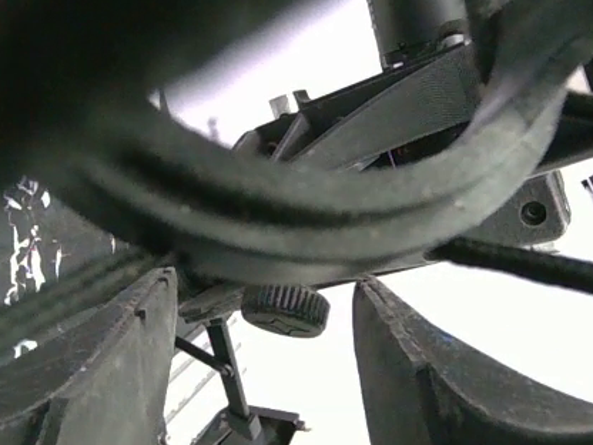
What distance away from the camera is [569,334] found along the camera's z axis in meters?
0.616

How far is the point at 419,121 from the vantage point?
0.197m

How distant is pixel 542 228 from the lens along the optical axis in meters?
0.201

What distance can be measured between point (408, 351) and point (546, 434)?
44 mm

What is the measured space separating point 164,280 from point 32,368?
4.7 centimetres

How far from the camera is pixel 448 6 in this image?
266 millimetres

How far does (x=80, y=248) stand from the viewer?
45.3 cm

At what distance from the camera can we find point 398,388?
0.295ft

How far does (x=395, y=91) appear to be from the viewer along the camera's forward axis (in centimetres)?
19.5

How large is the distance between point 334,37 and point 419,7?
1.099ft

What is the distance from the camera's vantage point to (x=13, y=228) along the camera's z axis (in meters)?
0.391

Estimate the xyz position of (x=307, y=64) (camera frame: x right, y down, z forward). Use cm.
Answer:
(1.0, -15.5, 60.2)

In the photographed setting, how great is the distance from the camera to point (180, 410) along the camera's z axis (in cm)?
56.1

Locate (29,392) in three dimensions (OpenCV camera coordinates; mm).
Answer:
(-31, 20, 70)

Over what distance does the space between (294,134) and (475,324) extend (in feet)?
1.559

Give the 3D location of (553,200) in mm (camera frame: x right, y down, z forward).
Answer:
(81, -7, 198)
